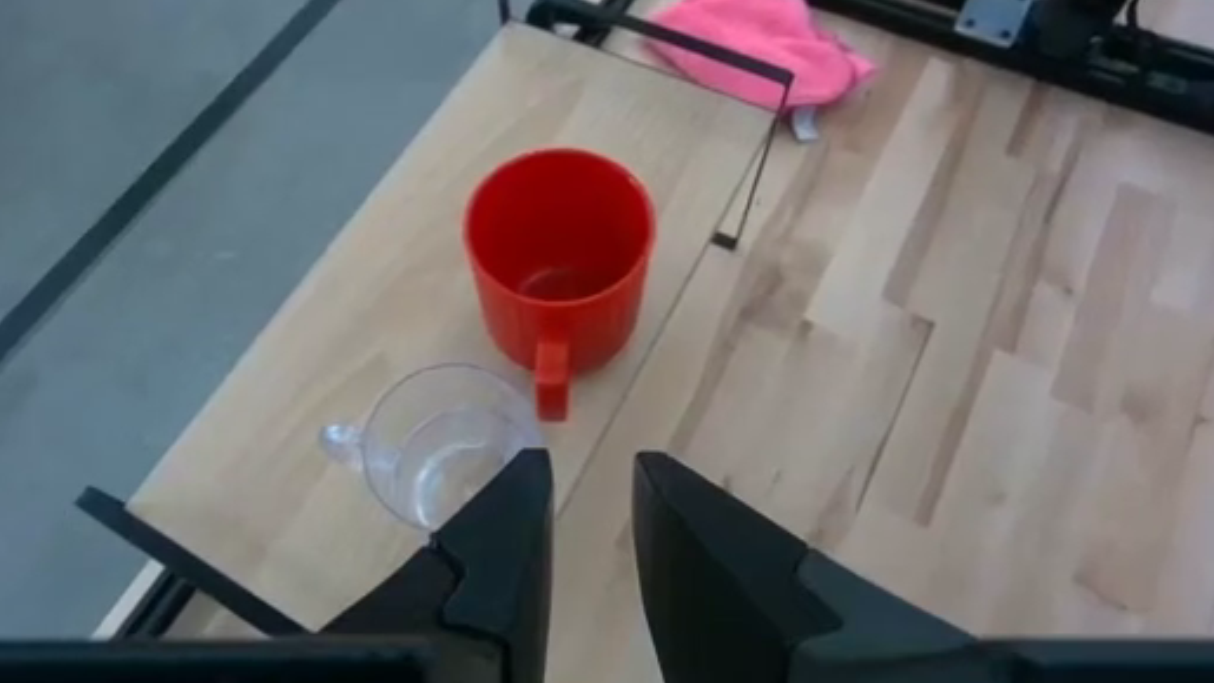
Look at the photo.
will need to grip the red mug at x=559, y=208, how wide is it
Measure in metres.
Looks like 0.084 metres.
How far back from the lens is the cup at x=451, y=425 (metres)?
Close to 0.389 metres.
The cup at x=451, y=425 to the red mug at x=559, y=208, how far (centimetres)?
12.3 centimetres or so.
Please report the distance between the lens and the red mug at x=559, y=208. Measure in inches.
Roughly 15.2 inches from the viewpoint.
